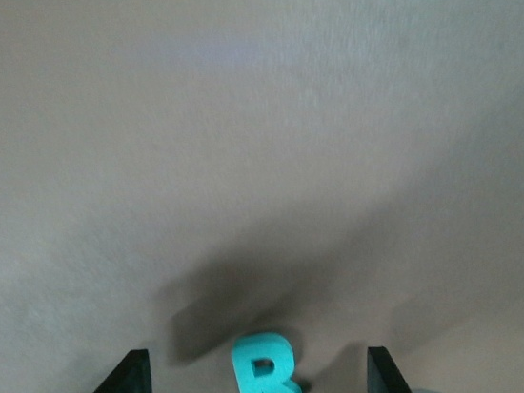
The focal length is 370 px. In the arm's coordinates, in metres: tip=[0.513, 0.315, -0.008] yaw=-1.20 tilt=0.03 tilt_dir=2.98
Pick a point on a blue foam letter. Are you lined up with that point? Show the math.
Blue foam letter: pixel (259, 382)
Where the gripper would land: (259, 353)
Offset right in the image ≈ 0.000 m
Offset up in the image ≈ -0.010 m
Image right, in the arm's axes = (cos(yaw), sin(yaw)) = (cos(-1.20), sin(-1.20)) = (0.362, -0.932)
Image up, in the arm's axes = (-sin(yaw), cos(yaw)) = (0.932, 0.362)
Move = offset right × image right + offset up × image up = 0.000 × (0.362, -0.932) + (-0.010) × (0.932, 0.362) = (-0.009, -0.004) m
Goal = tip + move = (0.513, 0.315) + (-0.009, -0.004) = (0.504, 0.311) m
Length of the move = √((-0.009)² + (-0.004)²) = 0.010 m
Lined up (within 0.02 m)? 0.010 < 0.02, so yes
